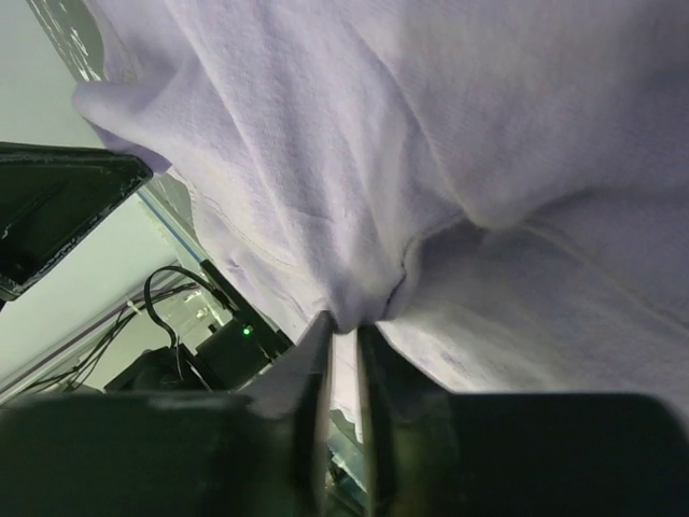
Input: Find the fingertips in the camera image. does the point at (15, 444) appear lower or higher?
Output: lower
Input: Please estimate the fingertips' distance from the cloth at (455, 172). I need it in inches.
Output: 3.2in
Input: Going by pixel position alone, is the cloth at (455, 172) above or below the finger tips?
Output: above
